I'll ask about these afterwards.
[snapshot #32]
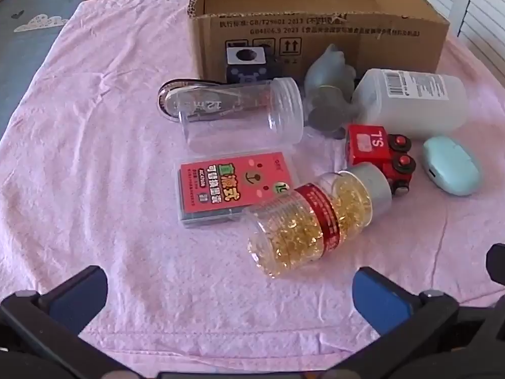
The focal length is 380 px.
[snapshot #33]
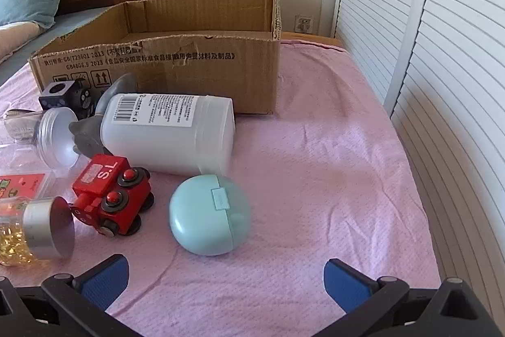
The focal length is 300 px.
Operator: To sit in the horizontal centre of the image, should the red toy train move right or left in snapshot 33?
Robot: Right.
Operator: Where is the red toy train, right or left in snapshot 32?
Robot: Right.
